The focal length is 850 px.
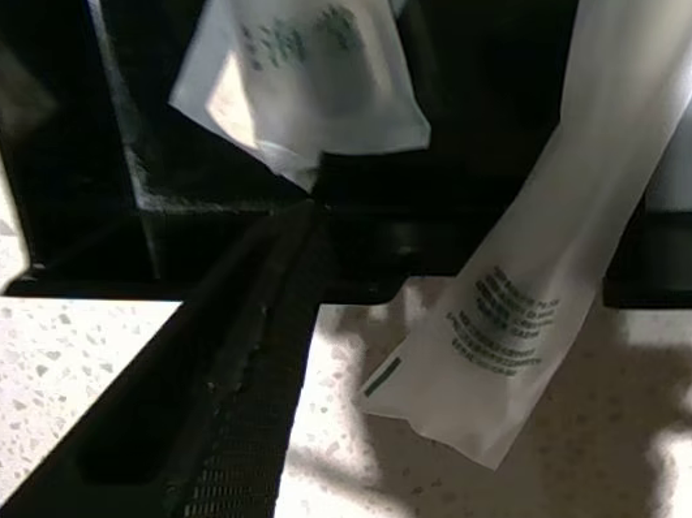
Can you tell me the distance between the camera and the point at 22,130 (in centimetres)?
19.2

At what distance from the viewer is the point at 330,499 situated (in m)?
0.258

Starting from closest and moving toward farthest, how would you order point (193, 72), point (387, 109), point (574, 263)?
1. point (574, 263)
2. point (387, 109)
3. point (193, 72)

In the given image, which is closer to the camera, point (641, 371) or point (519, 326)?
point (519, 326)

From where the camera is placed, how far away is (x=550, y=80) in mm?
186

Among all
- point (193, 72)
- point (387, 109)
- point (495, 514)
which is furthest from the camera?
point (495, 514)

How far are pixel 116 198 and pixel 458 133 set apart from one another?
0.084 metres

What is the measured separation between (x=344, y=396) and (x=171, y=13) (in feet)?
0.355

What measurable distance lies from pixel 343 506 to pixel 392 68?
0.453 feet

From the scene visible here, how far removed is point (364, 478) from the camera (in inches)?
9.90

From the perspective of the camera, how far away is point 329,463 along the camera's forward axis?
253 millimetres

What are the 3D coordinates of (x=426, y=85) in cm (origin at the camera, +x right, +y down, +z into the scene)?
(1.9, -4.0, 19.5)

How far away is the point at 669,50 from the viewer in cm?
15.3

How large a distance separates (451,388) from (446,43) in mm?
78

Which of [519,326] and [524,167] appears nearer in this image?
[519,326]

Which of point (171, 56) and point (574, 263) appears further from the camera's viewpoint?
point (171, 56)

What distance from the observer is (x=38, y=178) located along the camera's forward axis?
197 millimetres

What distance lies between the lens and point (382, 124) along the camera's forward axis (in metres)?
0.184

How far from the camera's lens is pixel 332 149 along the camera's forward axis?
0.625 ft

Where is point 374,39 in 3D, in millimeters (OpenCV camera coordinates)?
(6, -45, 177)

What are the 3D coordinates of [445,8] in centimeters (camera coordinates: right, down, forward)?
(2.2, -5.5, 18.7)

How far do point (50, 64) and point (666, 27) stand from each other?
0.425ft

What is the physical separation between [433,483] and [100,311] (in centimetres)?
10.6
